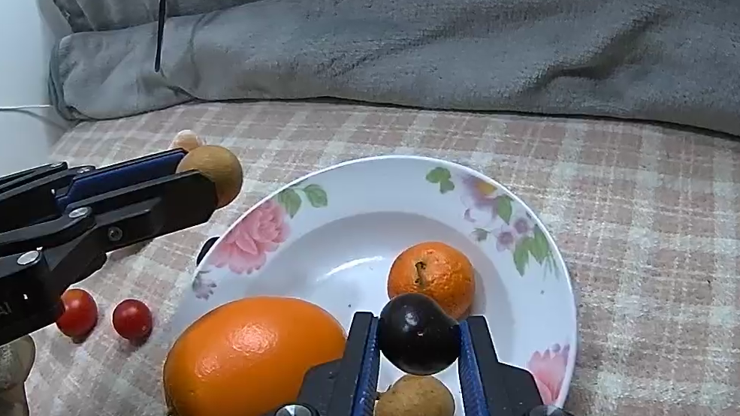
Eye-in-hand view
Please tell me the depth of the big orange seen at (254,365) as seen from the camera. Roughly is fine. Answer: 14 cm
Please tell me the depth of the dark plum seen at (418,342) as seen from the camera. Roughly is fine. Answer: 11 cm
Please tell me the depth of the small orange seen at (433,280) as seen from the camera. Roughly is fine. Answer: 18 cm
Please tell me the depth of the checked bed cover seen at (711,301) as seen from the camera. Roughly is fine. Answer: 18 cm
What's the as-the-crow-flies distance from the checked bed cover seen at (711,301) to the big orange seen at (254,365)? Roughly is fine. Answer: 19 cm
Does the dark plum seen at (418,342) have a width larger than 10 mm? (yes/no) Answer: yes
